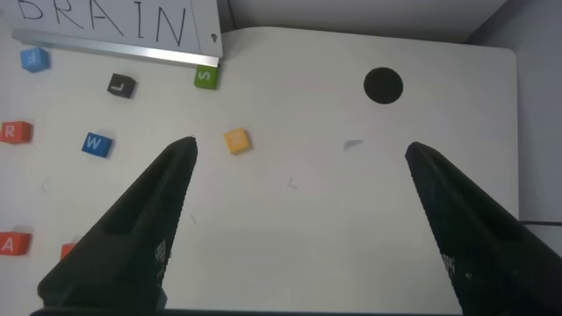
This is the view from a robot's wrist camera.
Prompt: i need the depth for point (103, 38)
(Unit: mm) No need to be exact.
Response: about 432 mm

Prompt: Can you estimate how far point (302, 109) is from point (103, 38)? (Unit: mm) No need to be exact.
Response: about 324 mm

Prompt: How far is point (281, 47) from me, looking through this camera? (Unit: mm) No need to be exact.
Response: about 443 mm

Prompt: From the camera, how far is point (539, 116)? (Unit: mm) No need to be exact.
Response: about 396 mm

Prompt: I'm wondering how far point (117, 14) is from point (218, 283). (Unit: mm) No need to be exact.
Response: about 400 mm

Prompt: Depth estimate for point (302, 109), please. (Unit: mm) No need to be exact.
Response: about 427 mm

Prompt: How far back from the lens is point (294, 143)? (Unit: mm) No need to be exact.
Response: about 420 mm

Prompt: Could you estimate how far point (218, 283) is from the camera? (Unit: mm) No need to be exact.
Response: about 390 mm

